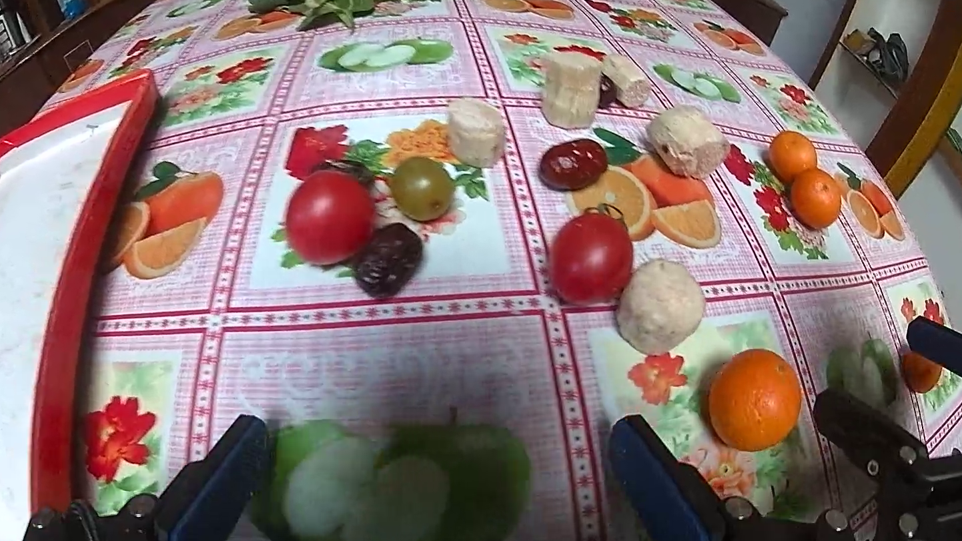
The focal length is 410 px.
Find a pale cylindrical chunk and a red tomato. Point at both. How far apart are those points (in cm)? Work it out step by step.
Pale cylindrical chunk: pixel (475, 124), depth ≈ 15.6 cm
Red tomato: pixel (330, 208), depth ≈ 12.8 cm
Offset across the image ≈ 6.5 cm
Depth offset = 15.6 − 12.8 = 2.8 cm
Distance = √(offset across the image² + depth offset²) = √(6.5² + 2.8²) = 7.1 cm
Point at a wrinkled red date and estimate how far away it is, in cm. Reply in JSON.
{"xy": [571, 166], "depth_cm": 15.6}
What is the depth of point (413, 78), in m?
0.21
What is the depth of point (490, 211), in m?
0.16
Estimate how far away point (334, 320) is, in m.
0.14
